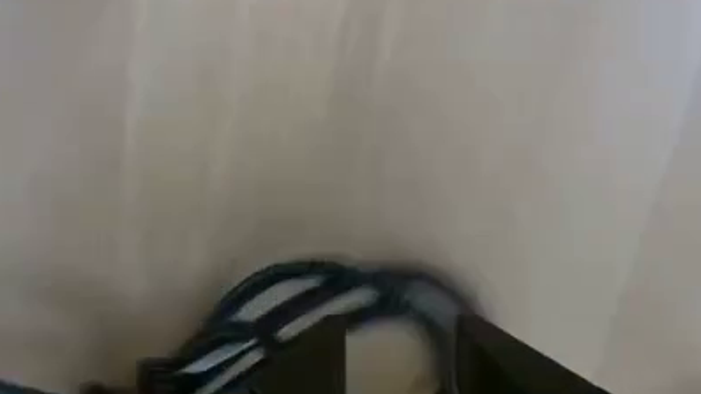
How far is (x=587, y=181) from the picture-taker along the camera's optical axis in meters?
0.18

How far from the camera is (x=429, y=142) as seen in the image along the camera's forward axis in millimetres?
169

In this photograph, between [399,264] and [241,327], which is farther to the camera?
[399,264]

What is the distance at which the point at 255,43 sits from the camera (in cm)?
15.7

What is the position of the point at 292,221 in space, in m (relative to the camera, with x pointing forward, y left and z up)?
(0.168, 0.017, -0.008)

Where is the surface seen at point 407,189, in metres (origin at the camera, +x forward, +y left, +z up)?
(0.171, -0.017, 0.002)

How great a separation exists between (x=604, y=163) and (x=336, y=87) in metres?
0.08

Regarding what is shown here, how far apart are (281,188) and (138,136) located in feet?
0.14

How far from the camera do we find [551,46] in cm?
16.6

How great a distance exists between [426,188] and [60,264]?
0.354 ft

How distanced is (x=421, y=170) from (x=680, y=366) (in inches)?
4.65

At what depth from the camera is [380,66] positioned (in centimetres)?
16.3

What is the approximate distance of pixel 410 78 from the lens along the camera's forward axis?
0.17 meters

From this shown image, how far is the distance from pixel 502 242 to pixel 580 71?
5.4 centimetres

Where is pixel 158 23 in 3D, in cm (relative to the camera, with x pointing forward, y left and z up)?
(15.1, 5.0, 4.5)

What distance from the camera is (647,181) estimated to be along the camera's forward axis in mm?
179

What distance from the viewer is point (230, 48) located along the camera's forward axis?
0.16 metres

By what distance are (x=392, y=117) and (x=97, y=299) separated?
101 mm

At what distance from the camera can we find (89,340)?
0.544ft
